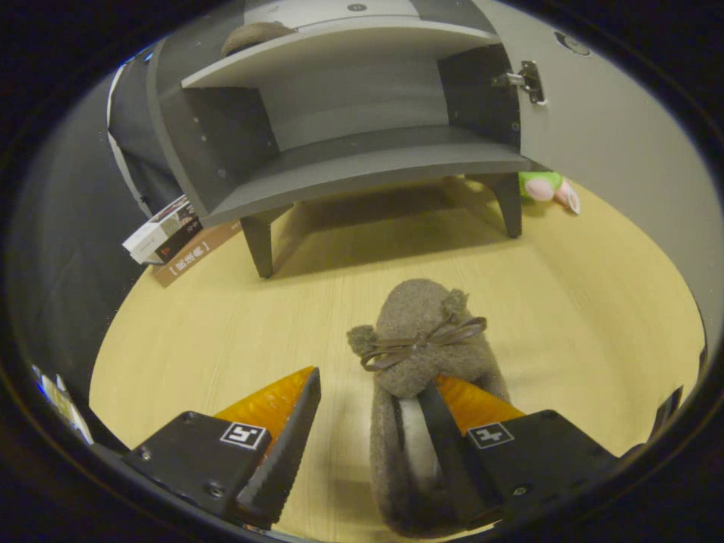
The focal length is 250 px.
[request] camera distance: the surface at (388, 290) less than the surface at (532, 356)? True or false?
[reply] false
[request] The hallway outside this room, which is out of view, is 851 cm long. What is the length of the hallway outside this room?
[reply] 851 cm
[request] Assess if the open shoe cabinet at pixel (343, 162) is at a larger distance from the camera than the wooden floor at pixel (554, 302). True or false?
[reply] true
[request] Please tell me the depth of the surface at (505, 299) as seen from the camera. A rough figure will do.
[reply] 218 mm
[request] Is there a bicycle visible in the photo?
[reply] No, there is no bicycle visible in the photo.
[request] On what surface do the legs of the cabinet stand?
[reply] On a light wooden surface
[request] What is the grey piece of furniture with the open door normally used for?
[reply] It is normally used for storing items.
